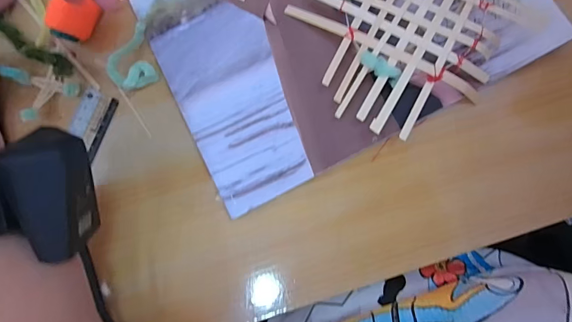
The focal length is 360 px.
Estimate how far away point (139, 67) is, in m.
0.277
